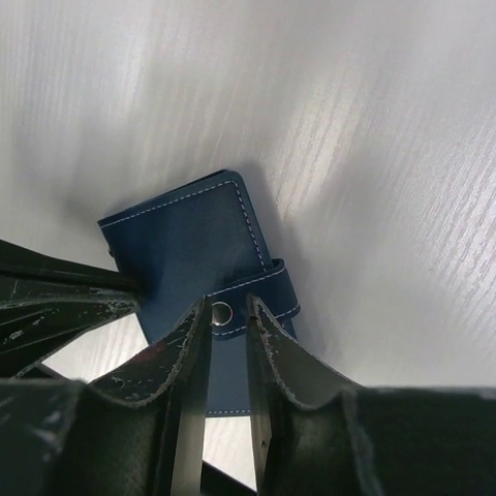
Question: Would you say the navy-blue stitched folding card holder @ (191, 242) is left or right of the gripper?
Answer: Left

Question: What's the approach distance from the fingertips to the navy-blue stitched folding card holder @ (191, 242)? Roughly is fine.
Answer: 3 centimeters

